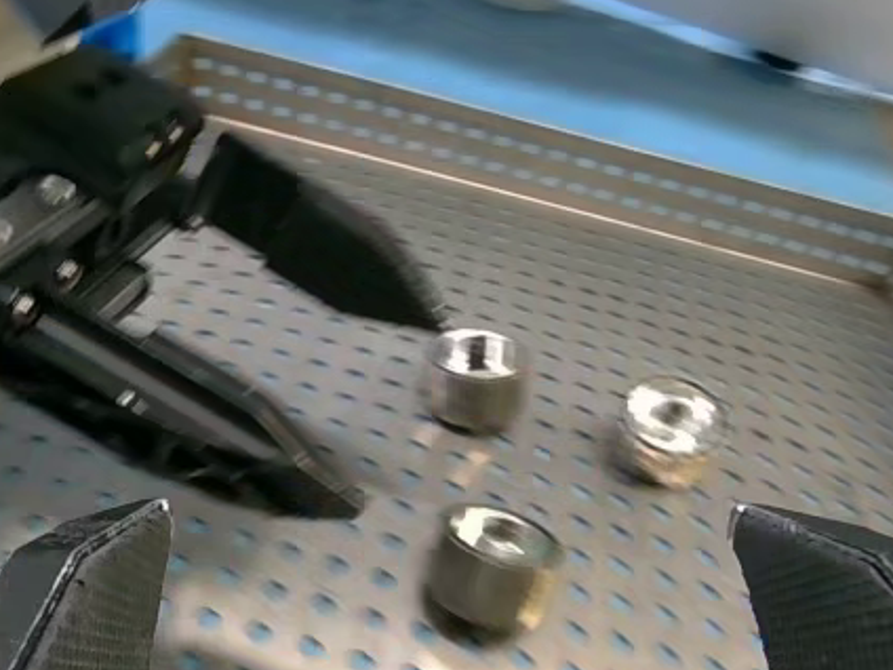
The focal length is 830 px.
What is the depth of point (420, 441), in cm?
29.5
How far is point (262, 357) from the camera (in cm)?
31.3
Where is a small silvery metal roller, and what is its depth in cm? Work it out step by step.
Location: (675, 428)
Endpoints: (659, 482), (685, 380)
Size in the image = √((685 - 659)² + (482 - 380)²) = 105 px
True size ≈ 4.0 cm
Depth = focal length × true size / size in the image = 830 × 4.0 / 105 = 31.6 cm
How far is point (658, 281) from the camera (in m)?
0.40
